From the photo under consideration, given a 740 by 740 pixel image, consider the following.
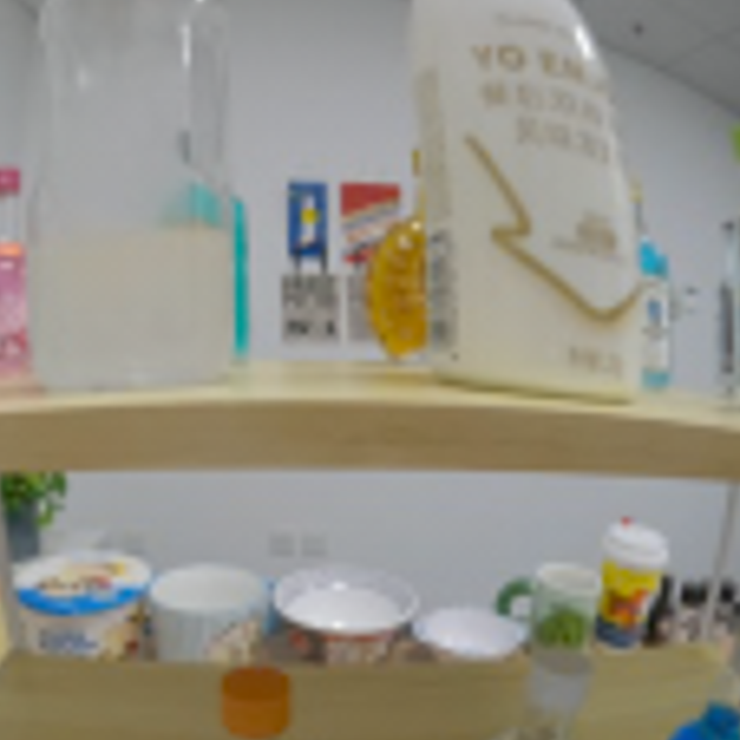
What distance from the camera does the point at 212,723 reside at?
0.746 feet

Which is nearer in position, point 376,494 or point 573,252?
point 573,252

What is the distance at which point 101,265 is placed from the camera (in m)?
0.101

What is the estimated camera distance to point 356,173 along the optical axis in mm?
1923

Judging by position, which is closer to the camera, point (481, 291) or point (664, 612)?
point (481, 291)

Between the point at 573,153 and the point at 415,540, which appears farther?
the point at 415,540

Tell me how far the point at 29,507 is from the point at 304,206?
1.294 metres

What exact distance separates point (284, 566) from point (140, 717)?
5.899 ft

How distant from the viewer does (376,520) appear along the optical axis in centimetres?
197.3

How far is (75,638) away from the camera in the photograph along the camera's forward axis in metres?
0.433

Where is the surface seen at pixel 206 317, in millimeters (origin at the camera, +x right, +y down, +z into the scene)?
(-32, -11, 112)

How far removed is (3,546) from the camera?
0.261 meters

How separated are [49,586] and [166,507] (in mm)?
1476

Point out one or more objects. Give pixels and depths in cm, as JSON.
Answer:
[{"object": "orange cap", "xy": [258, 703], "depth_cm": 11.5}, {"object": "shelf", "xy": [317, 428], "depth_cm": 8.9}, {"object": "wooden table", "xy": [88, 736], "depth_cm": 20.0}]

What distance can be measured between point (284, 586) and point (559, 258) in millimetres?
530

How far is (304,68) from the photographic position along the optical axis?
1.892m

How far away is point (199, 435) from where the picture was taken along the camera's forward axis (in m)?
0.086

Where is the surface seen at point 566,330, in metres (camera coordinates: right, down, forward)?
(0.039, -0.010, 0.110)
